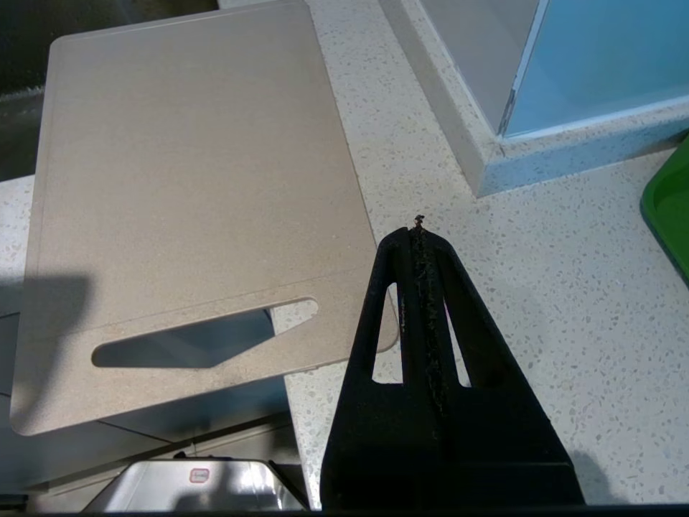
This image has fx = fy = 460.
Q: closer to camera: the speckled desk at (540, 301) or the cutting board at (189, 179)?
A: The speckled desk is the nearer one.
